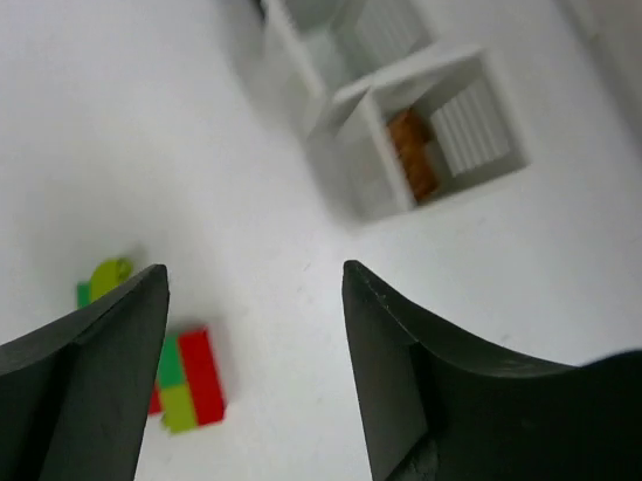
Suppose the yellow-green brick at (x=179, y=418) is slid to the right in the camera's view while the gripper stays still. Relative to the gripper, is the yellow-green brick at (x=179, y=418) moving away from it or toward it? toward it
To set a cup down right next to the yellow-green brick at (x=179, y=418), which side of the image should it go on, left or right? left
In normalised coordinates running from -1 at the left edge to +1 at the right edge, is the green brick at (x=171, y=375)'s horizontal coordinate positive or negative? negative
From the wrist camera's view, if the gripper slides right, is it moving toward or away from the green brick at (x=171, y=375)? away from
